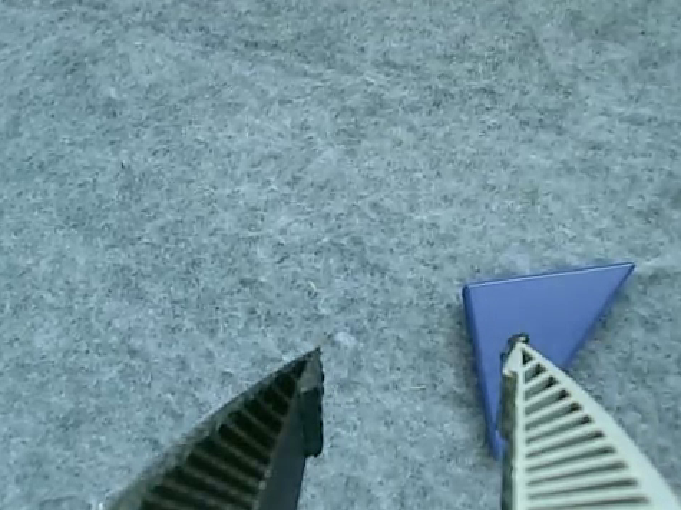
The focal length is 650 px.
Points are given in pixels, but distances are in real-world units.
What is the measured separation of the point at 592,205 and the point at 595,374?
0.050m

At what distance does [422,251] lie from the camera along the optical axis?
19.0 centimetres

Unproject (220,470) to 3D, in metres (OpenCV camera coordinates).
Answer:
(-0.018, 0.032, 0.095)

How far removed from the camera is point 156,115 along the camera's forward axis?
0.716 ft

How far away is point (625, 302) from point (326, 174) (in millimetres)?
96

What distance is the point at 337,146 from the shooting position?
20.6 centimetres

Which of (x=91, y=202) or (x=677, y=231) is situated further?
(x=91, y=202)

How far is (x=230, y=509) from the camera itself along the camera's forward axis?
3.48 inches

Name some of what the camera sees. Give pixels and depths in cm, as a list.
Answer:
- dark blue triangle (538,315): 17.0 cm

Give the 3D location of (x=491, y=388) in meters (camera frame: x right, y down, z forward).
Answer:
(0.039, 0.035, 0.166)

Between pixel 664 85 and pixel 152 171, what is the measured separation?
16.3 cm

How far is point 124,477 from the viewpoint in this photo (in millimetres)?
178

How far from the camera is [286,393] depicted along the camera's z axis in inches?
4.71

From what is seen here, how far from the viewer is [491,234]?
19.0cm

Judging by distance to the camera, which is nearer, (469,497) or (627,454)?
(627,454)

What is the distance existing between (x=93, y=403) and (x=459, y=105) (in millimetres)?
142

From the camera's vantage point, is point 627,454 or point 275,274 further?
point 275,274

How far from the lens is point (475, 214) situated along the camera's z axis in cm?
19.2
